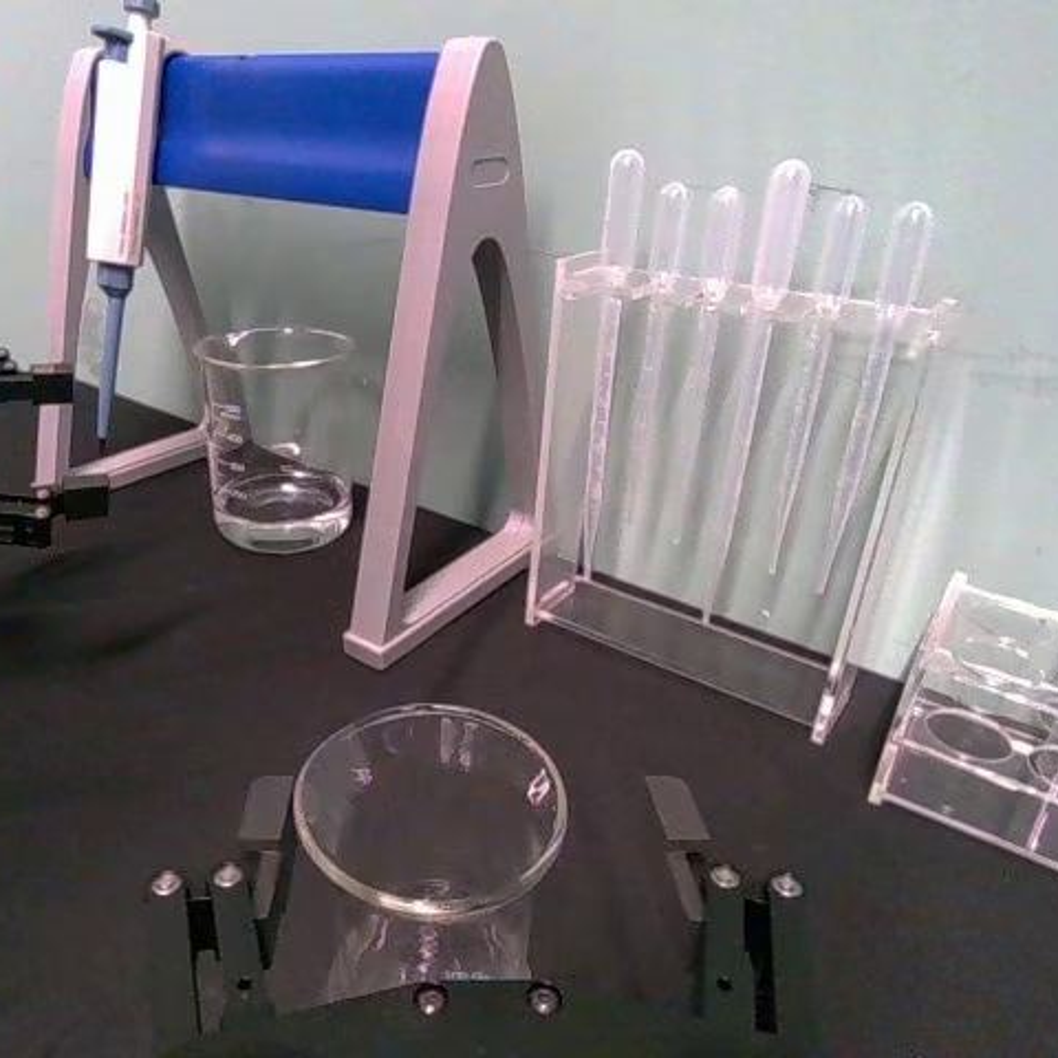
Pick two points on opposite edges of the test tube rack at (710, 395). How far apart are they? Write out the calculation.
Actual size ≈ 22.9 cm
Edge pixels: (654, 662), (790, 162)
Size in the image = sqrt((790 - 654)^2 + (662 - 162)^2) = 518 px
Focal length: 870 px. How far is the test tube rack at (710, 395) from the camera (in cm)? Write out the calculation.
Depth = focal length * actual size / size in the image = 870 * 22.9 / 518 = 38.5 cm
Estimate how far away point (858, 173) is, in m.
0.360
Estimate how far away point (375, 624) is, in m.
0.418
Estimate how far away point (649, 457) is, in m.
0.457
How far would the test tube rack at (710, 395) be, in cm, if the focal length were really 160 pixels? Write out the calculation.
Depth = focal length * actual size / size in the image = 160 * 22.9 / 518 = 7.1 cm
